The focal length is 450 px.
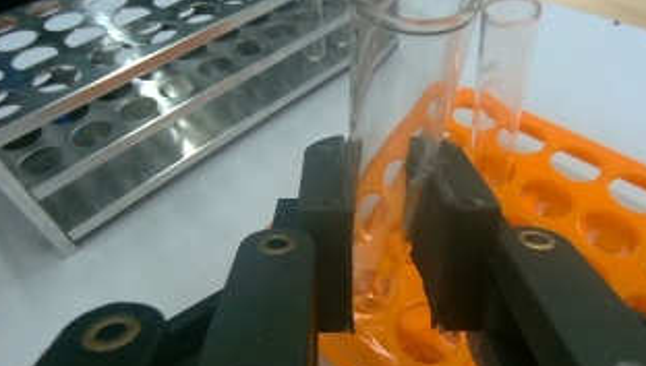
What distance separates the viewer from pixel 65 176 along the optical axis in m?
0.199

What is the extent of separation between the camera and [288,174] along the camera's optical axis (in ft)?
0.799

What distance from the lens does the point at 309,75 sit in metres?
0.281

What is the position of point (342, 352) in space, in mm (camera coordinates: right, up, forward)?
(6, -51, 135)

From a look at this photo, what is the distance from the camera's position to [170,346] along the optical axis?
64 mm

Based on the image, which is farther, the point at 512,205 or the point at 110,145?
the point at 110,145

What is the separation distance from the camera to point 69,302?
0.665ft

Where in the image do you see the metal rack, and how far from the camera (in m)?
(106,65), 0.196 m

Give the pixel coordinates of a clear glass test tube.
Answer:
(408,77)

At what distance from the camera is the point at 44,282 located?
211mm

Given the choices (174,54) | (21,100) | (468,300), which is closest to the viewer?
(468,300)

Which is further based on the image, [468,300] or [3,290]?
[3,290]

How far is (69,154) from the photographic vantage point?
0.204 meters

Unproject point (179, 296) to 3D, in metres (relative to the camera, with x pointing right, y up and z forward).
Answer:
(-0.062, -0.050, 0.199)

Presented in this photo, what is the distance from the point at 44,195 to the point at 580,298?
20.6 cm

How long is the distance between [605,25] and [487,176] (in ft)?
0.772

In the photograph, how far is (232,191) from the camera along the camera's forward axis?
9.39 inches

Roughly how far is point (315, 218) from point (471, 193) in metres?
0.028

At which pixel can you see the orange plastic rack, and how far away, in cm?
(624, 211), 14.5 cm

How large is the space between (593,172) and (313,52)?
0.169 meters
